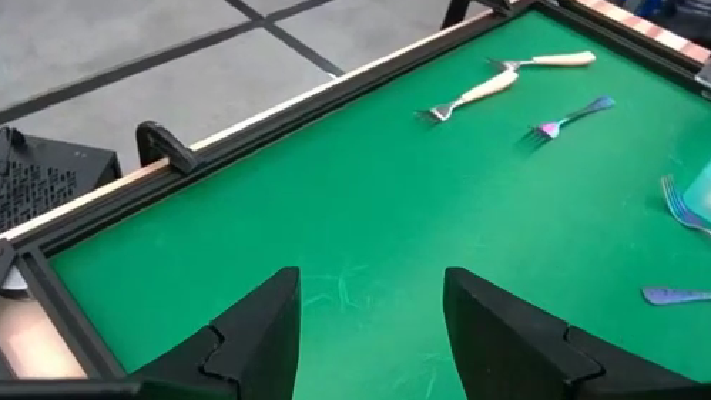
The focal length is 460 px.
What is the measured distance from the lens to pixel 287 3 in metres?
2.39

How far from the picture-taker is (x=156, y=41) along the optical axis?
198.8cm

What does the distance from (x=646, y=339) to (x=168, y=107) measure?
170.0 centimetres

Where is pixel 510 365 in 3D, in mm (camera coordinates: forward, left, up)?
(76, -25, -27)

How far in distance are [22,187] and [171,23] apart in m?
1.62

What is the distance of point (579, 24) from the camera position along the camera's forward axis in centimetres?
80.8

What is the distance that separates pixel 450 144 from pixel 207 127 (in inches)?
52.70

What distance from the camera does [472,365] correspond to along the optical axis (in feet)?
0.30

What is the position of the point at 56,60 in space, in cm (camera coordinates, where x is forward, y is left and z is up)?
(180.0, 121.2, 56.6)

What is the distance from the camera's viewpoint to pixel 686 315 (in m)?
0.45

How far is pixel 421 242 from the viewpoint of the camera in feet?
1.47

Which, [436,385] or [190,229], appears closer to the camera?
[436,385]

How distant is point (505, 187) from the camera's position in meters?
0.52

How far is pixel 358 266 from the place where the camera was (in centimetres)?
41.8

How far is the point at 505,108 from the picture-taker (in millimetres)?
619

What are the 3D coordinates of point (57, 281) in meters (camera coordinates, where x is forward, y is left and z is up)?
(0.339, 0.229, -0.062)

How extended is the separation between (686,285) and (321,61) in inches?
72.65

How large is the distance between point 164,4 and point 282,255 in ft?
7.28

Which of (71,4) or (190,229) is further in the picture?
(71,4)

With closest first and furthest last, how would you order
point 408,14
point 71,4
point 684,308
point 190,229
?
point 190,229 < point 684,308 < point 71,4 < point 408,14

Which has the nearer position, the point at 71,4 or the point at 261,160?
the point at 261,160

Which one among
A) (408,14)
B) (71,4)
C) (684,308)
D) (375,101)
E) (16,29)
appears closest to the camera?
(684,308)

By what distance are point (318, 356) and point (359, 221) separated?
0.14 metres
